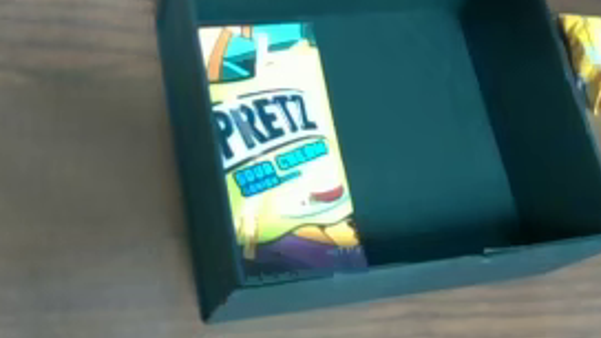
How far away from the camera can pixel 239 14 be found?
42.4 centimetres

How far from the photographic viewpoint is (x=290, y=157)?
0.374 metres

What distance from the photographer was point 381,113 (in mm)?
437

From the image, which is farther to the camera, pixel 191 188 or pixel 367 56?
pixel 367 56

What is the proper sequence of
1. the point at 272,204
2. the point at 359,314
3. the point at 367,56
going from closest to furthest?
the point at 272,204 < the point at 359,314 < the point at 367,56

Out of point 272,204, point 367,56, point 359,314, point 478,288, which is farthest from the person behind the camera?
point 367,56

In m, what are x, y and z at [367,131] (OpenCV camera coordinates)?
(0.038, -0.022, 0.430)

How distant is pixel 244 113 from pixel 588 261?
0.226 meters

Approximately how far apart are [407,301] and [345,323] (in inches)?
1.52

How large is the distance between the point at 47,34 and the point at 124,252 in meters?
0.136

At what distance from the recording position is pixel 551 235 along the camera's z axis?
0.412 meters

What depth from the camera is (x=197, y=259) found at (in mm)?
370

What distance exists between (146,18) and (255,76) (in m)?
0.083

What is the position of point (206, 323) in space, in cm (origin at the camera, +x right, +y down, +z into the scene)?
(-4.9, 8.0, 36.4)

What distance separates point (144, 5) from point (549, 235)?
0.268 m

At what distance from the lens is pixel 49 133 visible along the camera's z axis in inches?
14.92

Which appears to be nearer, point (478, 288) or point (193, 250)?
point (193, 250)

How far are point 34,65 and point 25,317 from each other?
0.464ft

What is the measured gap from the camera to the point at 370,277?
32.1 cm

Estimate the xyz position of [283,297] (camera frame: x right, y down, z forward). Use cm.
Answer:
(-0.8, 5.8, 32.1)

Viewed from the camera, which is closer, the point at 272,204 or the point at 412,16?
the point at 272,204

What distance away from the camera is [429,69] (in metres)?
0.459

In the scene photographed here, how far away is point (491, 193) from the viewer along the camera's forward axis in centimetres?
43.8
